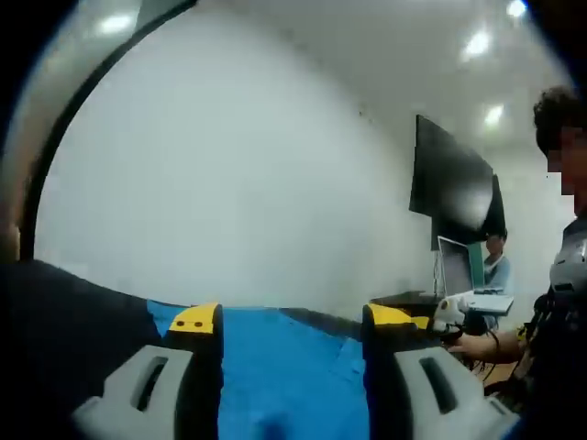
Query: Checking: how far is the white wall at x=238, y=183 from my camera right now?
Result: 29.0 inches
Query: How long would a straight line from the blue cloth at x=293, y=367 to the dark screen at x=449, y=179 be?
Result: 30.3 inches
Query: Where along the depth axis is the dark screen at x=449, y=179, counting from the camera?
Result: 21.7 inches
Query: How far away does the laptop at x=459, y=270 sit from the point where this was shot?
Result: 21.4 inches
